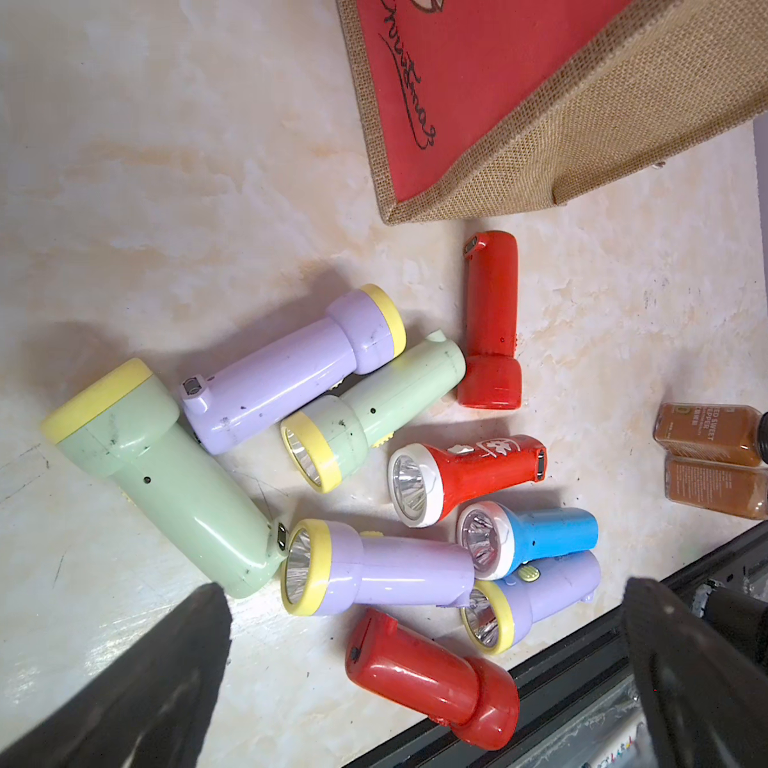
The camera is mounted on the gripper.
The lilac flashlight near (x=253, y=393) is located 6 inches from the end effector's fingertips.
Laterally, the pale green flashlight near (x=338, y=427) lies away from the gripper tips by 2 inches to the left.
In the end effector's own frame, reaching the bag near (x=521, y=100) takes a move of 2 inches to the right, 4 inches up and 6 inches forward.
In end-effector coordinates, the vertical delta from the gripper's pointing axis to the red flashlight near (x=462, y=692) is 8 inches down.
